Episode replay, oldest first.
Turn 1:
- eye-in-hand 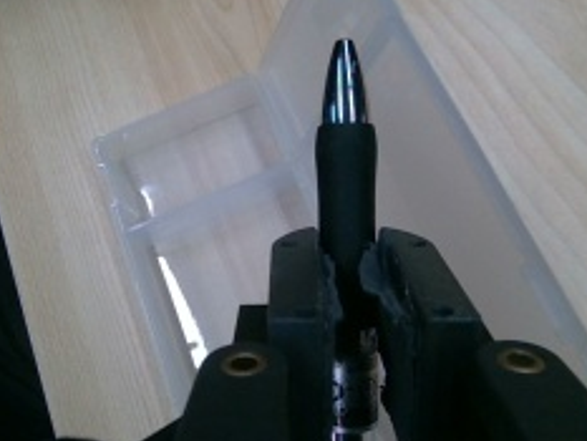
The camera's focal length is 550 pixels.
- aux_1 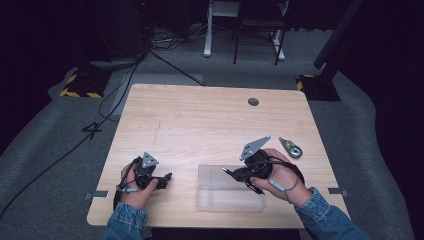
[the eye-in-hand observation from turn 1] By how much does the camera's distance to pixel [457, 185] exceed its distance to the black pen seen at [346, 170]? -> The gap is 4.9 inches.
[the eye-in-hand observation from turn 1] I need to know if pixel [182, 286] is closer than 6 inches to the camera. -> no
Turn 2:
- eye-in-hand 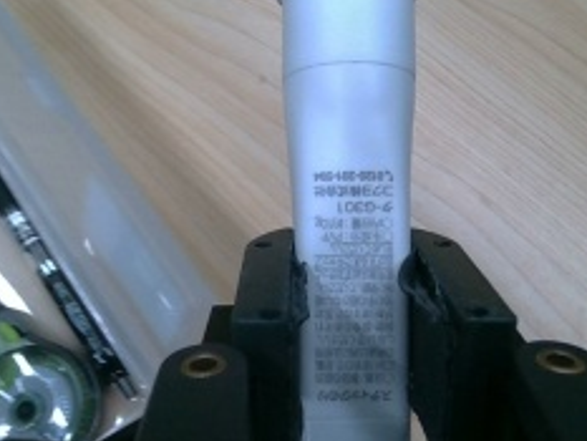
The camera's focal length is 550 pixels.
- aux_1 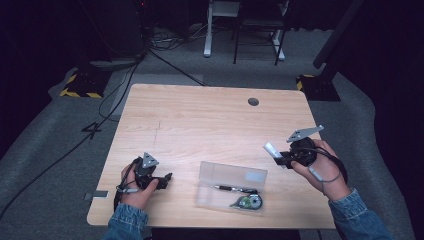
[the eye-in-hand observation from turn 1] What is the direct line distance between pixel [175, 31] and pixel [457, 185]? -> They're about 5.6 inches apart.
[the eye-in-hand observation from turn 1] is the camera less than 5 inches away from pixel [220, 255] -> no
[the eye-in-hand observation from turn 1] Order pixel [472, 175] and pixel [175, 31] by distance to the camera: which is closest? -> That would be pixel [472, 175].
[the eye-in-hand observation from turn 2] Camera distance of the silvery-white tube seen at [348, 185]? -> The depth is 3.5 inches.
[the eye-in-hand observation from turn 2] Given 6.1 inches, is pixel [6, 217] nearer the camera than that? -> no
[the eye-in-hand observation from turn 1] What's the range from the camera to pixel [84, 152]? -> 9.3 inches from the camera.
